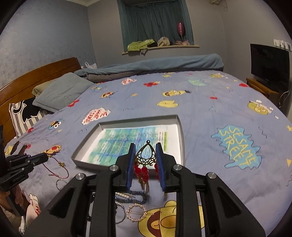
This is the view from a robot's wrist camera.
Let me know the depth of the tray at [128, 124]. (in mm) 387 mm
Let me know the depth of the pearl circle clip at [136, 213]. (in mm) 154 mm
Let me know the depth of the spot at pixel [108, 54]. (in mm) 2096 mm
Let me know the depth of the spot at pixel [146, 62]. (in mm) 1141 mm
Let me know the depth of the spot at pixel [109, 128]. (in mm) 410 mm
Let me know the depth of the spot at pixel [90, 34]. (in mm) 1786 mm
